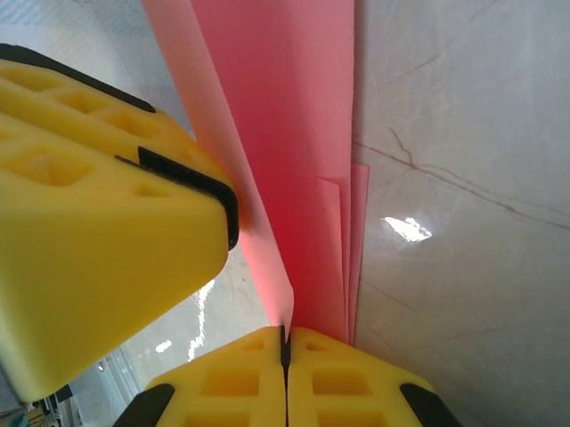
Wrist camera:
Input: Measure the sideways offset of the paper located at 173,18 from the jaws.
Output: 3.2 cm to the left to line up with the paper located at 173,18.
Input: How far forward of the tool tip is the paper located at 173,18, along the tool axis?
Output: Estimated 4.6 cm.
